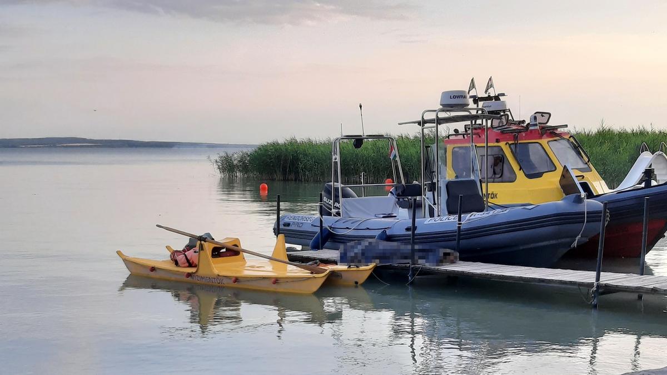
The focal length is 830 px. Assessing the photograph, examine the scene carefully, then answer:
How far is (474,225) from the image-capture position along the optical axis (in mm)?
10328

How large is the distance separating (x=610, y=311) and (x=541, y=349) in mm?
1815

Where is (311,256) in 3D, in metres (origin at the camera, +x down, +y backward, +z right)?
(0.93, -11.17, -0.30)

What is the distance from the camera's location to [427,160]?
1207 centimetres

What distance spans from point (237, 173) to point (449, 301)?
86.9 ft

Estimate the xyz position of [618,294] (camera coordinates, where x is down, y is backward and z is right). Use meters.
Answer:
(1.23, -9.60, 3.30)

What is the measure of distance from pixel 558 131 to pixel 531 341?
565 cm

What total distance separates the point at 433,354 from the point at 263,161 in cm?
2464

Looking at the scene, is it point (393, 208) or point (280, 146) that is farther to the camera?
point (280, 146)

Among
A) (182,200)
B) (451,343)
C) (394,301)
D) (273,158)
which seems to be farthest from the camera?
(273,158)

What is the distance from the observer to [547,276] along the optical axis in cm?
884

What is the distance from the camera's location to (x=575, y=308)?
891cm

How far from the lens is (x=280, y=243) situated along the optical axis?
412 inches

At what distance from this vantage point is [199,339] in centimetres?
780

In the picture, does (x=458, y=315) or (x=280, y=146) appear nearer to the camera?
(x=458, y=315)

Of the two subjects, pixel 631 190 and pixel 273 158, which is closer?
pixel 631 190

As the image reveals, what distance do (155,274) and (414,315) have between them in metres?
3.88

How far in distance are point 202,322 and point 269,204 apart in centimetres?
1361

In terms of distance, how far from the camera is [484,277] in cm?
926

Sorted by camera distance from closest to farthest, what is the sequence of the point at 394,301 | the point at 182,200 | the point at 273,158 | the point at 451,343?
the point at 451,343
the point at 394,301
the point at 182,200
the point at 273,158

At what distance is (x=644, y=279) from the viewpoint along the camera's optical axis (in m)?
8.63

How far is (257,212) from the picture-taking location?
20047 mm

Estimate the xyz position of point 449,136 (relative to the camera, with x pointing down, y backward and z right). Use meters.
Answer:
(-0.78, -12.65, 1.77)
